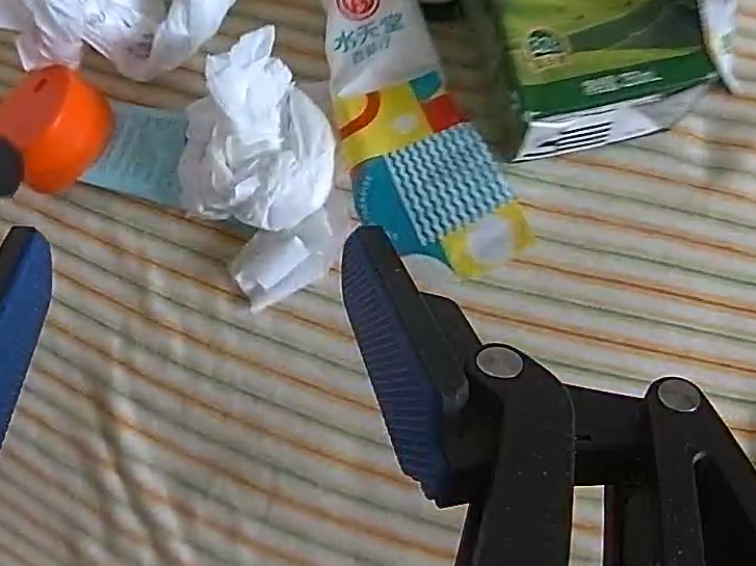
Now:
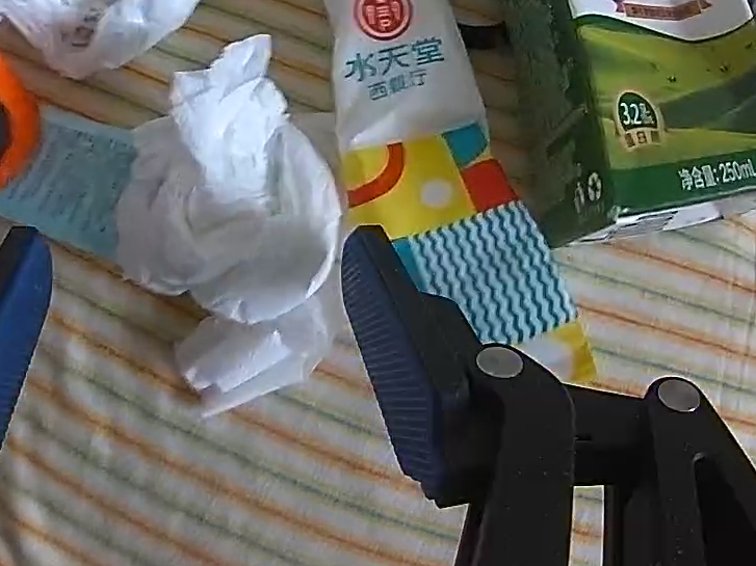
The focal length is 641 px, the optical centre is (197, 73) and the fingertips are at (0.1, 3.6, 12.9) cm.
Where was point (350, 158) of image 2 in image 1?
[339, 105]
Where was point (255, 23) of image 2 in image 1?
[272, 22]
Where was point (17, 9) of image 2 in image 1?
[92, 35]
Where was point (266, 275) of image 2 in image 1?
[285, 193]
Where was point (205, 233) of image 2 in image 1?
[239, 168]
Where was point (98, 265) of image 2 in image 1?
[167, 211]
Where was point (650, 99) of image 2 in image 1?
[558, 32]
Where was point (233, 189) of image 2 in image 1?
[255, 134]
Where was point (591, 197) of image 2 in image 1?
[515, 110]
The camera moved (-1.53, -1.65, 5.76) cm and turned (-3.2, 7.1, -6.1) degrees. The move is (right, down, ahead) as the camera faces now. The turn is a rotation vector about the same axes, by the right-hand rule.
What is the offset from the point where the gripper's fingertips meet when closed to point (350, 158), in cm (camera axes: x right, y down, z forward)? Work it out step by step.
Match in image 1: (339, 105)
Lens distortion: small
Without the rotation = (339, 105) rotated by (3.2, -7.1, 6.1) degrees = (255, 79)
Parallax in x = 255 − 350 = -95 px
Pixels from centre = 255 − 197 = 58 px
Depth = (focal length × move right − pixels from centre × move ahead) ÷ parallax = (641 × (-1.53) − 58 × 5.76) ÷ (-95) = (-980.73 − 334.08) ÷ (-95) = -1314.81 ÷ (-95) = 13.8 cm
Right of the camera = (x − centre x) × depth ÷ focal length = (350 − 197) × 13.8 ÷ 641 = 3.3 cm
Down from the camera = (y − centre y) × depth ÷ focal length = (158 − 73) × 13.8 ÷ 641 = 1.8 cm
From the fingertips = (right, down, depth) − fingertips = (3.3, 1.8, 13.8) − (0.1, 3.6, 12.9) = (3.2, -1.8, 0.9) cm
Between the fingers? maybe
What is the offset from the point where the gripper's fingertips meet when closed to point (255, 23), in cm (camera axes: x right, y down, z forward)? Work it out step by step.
Match in image 1: (272, 22)
Lens distortion: small
Without the rotation = (272, 22) rotated by (3.2, -7.1, 6.1) degrees = (199, -10)
Parallax in x = 199 − 255 = -56 px
Pixels from centre = 199 − 197 = 2 px
Depth = (focal length × move right − pixels from centre × move ahead) ÷ parallax = (641 × (-1.53) − 2 × 5.76) ÷ (-56) = (-980.73 − 11.52) ÷ (-56) = -992.25 ÷ (-56) = 17.7 cm
Right of the camera = (x − centre x) × depth ÷ focal length = (255 − 197) × 17.7 ÷ 641 = 1.6 cm
Down from the camera = (y − centre y) × depth ÷ focal length = (23 − 73) × 17.7 ÷ 641 = -1.4 cm
From the fingertips = (right, down, depth) − fingertips = (1.6, -1.4, 17.7) − (0.1, 3.6, 12.9) = (1.5, -5.0, 4.8) cm
Between the fingers? no
